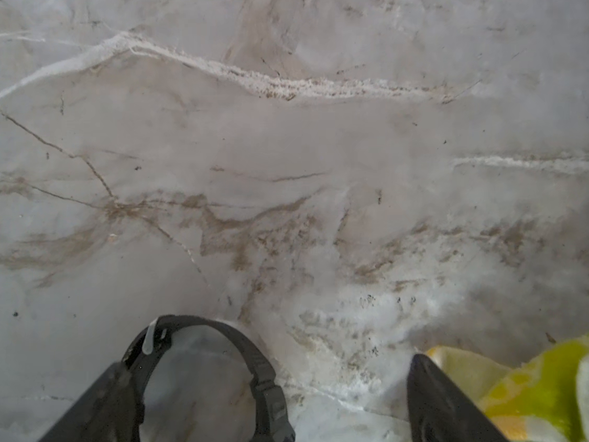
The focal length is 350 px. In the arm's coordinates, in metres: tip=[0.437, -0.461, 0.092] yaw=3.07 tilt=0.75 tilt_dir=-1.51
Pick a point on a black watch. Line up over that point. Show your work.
Black watch: at (268, 396)
Spot straight below the gripper: (282, 336)
Offset right in the picture ≈ -0.005 m
Offset up in the picture ≈ -0.018 m
Picture right, in the arm's axes = (cos(yaw), sin(yaw)) = (cos(3.07), sin(3.07)) = (-0.997, 0.072)
Picture up, in the arm's axes = (-sin(yaw), cos(yaw)) = (-0.072, -0.997)
Move = offset right × picture right + offset up × picture up = -0.005 × (-0.997, 0.072) + (-0.018) × (-0.072, -0.997) = (0.006, 0.018) m
New position = tip + move = (0.437, -0.461) + (0.006, 0.018) = (0.443, -0.443) m
Length of the move = √(0.006² + 0.018²) = 0.019 m
Already lined up (within 0.02 m)? 0.019 < 0.02, so yes
